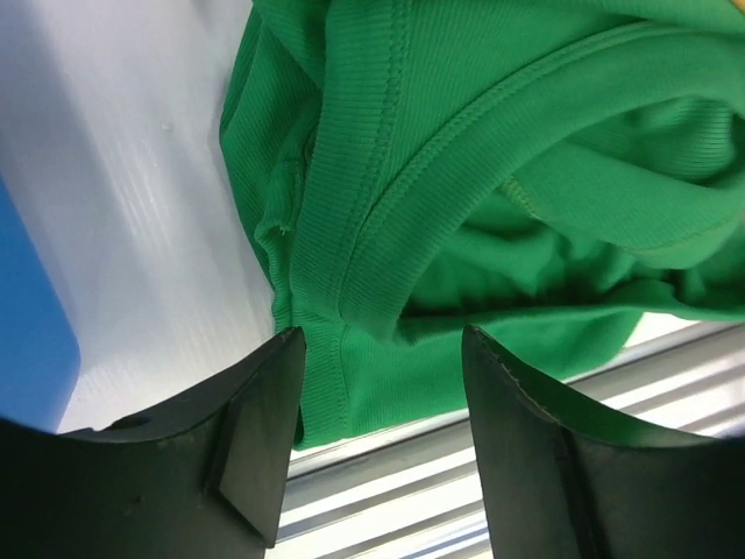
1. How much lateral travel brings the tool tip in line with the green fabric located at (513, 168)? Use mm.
About 37 mm to the right, I think.
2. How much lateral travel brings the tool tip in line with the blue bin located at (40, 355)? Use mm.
About 116 mm to the left, I think.
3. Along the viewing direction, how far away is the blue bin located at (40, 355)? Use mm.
152 mm, roughly.
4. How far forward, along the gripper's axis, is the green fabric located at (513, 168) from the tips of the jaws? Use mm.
27 mm or so.
